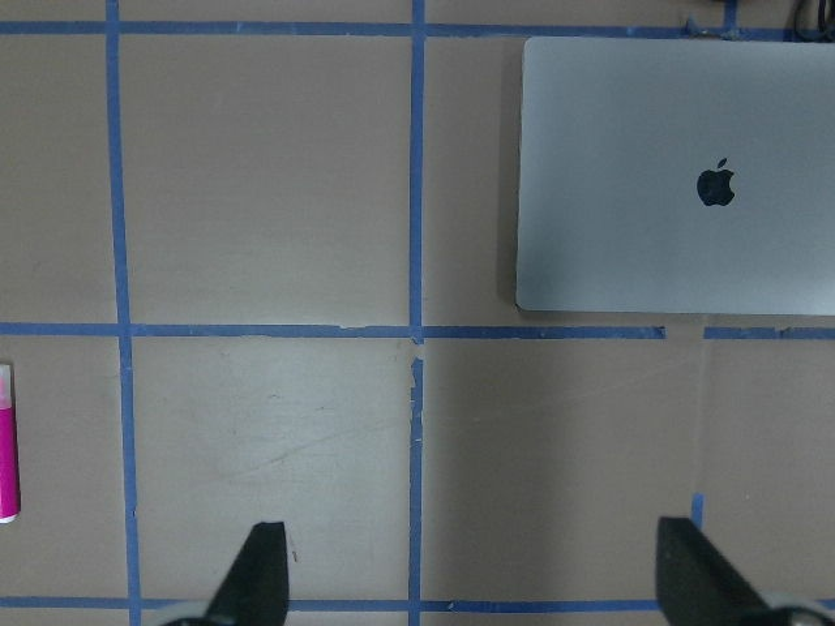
### Should the hand be moved left or right to match up with the notebook at pixel 680,181?
Right

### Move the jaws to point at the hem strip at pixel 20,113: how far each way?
Hem strip not found

